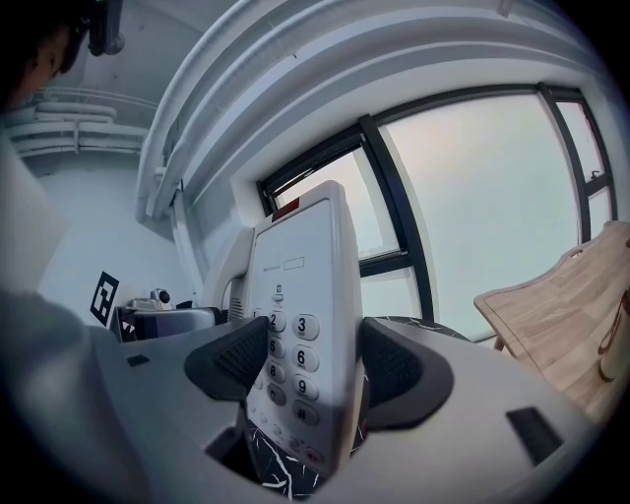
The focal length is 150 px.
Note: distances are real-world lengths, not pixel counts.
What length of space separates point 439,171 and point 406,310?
920 millimetres

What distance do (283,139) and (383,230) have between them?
0.81 m

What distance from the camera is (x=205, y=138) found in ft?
2.07

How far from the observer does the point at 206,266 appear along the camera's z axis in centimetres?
132.7

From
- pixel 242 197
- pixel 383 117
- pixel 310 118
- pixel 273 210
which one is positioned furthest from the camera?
pixel 273 210

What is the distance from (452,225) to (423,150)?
1.598 feet

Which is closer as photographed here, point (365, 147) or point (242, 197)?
point (365, 147)

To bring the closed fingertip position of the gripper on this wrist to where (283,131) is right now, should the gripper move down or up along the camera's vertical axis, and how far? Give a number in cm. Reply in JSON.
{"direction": "up", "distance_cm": 69.1}

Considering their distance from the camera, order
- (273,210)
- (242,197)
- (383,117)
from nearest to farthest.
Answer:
(383,117) → (242,197) → (273,210)

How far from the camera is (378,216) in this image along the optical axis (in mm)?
887

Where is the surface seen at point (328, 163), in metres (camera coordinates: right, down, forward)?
(0.077, -0.561, 0.896)

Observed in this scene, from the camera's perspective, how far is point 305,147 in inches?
35.00

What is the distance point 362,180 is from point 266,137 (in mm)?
645

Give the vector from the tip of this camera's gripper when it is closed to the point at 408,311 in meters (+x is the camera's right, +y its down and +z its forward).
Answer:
(0.641, 0.378, 0.789)

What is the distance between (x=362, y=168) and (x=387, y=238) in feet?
1.55

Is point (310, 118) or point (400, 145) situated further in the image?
point (400, 145)

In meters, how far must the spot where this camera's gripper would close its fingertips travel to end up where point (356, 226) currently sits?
0.92

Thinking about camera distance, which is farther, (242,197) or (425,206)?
(242,197)

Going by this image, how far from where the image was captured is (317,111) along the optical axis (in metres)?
0.59

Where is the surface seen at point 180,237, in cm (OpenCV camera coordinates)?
(-118.5, -10.3, 103.2)

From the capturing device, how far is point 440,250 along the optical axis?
0.76 meters

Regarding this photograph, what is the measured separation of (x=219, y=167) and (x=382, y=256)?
136.9 centimetres

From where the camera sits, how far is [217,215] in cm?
106.7

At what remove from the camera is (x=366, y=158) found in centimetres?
82.9

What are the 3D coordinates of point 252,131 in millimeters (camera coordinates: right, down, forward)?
(-407, -752, 758)

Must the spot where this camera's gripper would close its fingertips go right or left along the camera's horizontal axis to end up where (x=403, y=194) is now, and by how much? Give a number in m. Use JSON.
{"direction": "right", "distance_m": 0.475}

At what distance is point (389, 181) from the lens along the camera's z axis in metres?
0.73
